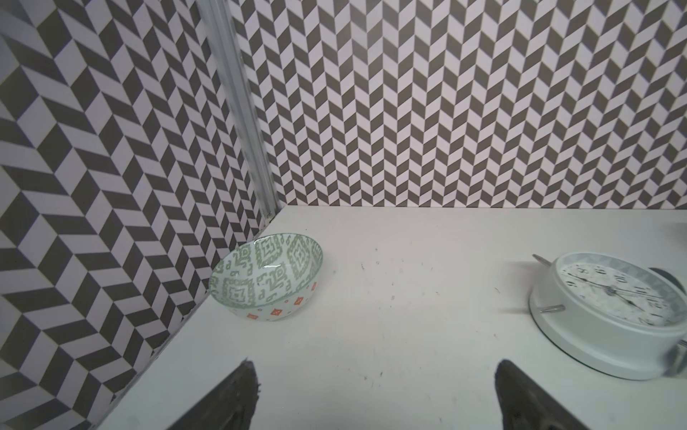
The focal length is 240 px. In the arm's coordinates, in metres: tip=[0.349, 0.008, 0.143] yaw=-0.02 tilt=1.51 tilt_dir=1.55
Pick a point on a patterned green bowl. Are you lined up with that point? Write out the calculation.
Patterned green bowl: pixel (265, 276)
Spot straight below the gripper: below the image
Offset right in the image ≈ -0.128 m
Offset up in the image ≈ 0.191 m
Image right, in the arm's axes = (cos(yaw), sin(yaw)) = (cos(-0.02), sin(-0.02)) = (1.000, -0.020)
Image up, in the arm's axes = (-sin(yaw), cos(yaw)) = (0.020, 1.000)
Move = offset right × image right + offset up × image up = -0.128 × (1.000, -0.020) + 0.191 × (0.020, 1.000) = (-0.124, 0.194) m
Target = tip + move = (0.349, 0.008) + (-0.124, 0.194) = (0.225, 0.202) m
Distance to move = √((-0.124)² + 0.194²) = 0.230 m
Lined up (within 0.02 m)? 0.230 ≥ 0.02, so no
